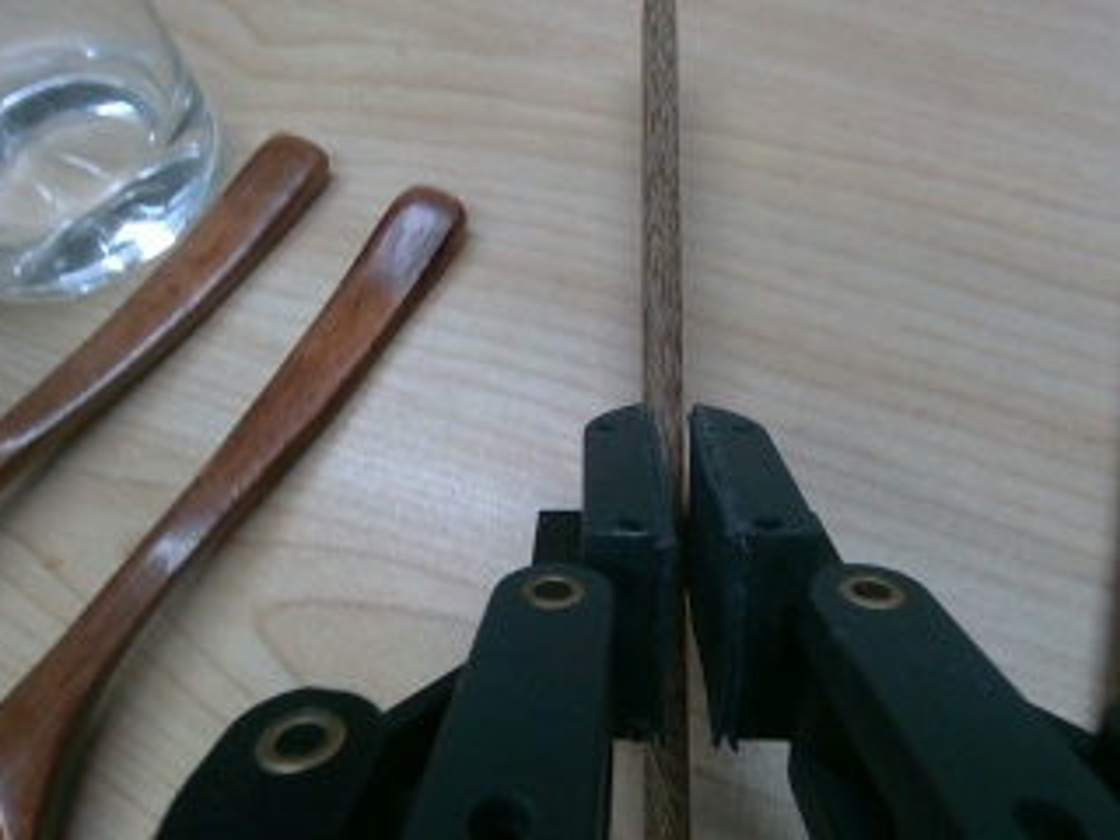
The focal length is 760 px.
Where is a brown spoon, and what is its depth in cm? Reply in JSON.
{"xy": [278, 183], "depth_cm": 15.5}
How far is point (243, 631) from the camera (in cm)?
12.1
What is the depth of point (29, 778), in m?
0.103
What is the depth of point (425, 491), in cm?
13.0
